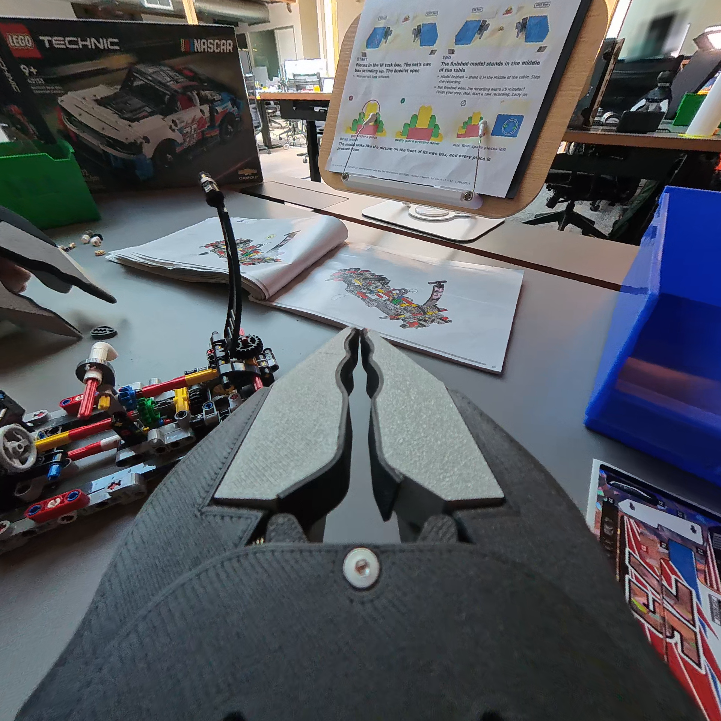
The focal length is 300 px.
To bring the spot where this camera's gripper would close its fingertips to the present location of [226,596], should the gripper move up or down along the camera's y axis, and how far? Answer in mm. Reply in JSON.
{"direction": "down", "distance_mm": 50}

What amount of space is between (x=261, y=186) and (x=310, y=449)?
818mm

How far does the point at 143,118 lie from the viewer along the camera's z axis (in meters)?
0.622

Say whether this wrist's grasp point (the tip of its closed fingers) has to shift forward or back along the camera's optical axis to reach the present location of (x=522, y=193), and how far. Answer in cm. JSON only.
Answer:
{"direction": "forward", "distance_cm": 22.1}

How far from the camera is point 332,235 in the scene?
1.370 ft

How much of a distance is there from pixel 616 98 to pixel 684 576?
2238mm

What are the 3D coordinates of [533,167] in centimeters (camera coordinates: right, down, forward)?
(20.9, -23.3, 36.5)

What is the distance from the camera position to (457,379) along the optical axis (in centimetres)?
25.0

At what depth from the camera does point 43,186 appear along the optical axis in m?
0.475

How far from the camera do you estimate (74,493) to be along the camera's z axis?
0.161 m

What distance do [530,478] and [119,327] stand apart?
37.1 cm

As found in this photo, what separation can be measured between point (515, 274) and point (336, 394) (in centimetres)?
36.7

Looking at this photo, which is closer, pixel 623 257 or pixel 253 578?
pixel 253 578

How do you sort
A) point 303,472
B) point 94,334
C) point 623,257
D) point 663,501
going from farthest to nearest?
point 623,257 > point 94,334 > point 663,501 > point 303,472

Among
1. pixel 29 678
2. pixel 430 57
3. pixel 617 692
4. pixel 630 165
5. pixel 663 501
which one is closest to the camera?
pixel 617 692

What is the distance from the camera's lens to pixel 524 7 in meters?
0.349

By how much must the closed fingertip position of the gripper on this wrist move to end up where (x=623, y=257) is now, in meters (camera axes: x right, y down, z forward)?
(0.370, -0.131, 0.273)

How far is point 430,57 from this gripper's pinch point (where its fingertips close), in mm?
468

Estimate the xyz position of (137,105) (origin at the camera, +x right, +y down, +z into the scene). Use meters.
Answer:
(-0.447, -0.511, 0.606)

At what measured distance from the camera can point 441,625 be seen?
4.4 centimetres

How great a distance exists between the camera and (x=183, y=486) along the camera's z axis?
67 mm

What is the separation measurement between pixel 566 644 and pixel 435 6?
612 millimetres

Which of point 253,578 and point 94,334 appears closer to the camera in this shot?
point 253,578

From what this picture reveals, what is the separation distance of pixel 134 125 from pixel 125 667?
0.897 m

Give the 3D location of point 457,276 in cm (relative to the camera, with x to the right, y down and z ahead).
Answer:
(12.1, -10.5, 37.7)

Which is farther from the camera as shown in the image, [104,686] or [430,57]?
[430,57]

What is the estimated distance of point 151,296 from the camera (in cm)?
35.1
